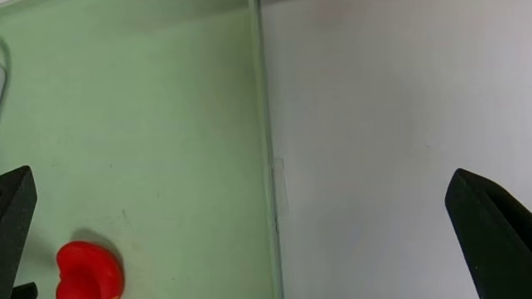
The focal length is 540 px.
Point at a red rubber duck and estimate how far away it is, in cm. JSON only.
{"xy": [90, 286], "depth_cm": 33.5}
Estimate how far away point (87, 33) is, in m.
0.353
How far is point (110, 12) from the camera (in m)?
0.342
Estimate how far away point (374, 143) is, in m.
0.267
